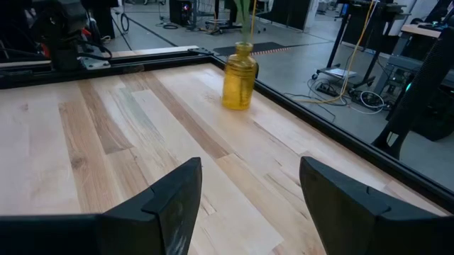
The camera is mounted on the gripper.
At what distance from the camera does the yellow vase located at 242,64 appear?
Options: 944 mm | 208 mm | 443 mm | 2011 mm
443 mm
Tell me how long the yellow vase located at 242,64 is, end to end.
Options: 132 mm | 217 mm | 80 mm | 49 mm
132 mm
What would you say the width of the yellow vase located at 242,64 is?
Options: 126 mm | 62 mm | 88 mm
62 mm
